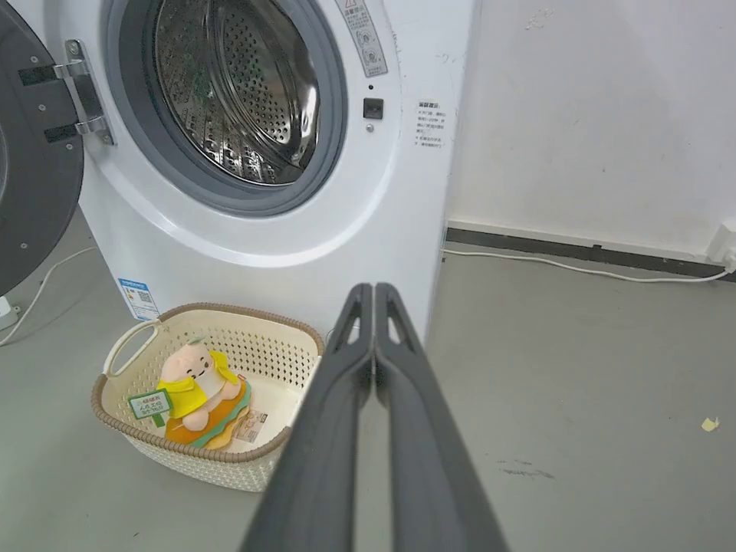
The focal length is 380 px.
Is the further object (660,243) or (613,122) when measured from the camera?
(660,243)

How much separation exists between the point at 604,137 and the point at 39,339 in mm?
1317

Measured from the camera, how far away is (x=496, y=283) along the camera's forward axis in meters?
0.948

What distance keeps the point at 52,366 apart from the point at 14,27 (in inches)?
23.95

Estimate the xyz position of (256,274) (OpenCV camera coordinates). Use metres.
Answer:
(-0.180, -0.003, 0.603)

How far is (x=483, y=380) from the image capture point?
714mm

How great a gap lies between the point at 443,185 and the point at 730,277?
98.0 cm

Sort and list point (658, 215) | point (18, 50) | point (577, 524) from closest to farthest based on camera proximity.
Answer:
1. point (18, 50)
2. point (577, 524)
3. point (658, 215)

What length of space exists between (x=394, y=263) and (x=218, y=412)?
0.351 meters

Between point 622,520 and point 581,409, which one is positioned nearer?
point 622,520

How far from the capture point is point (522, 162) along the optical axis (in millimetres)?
908

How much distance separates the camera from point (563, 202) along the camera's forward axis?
93.8 cm

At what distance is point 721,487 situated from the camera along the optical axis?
0.548 metres

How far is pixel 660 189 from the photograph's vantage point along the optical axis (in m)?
0.861

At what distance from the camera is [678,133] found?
2.577ft

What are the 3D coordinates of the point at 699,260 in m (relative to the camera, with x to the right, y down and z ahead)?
(0.825, -0.039, 0.917)

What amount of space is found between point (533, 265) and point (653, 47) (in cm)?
52.7

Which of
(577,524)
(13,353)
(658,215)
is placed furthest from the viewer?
(658,215)

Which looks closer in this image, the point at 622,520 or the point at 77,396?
the point at 622,520

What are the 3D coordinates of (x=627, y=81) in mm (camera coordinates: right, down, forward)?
(535, -402, 757)

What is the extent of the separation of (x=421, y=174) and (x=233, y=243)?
0.330m

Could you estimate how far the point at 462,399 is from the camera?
68.1 centimetres

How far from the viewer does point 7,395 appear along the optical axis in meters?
0.673
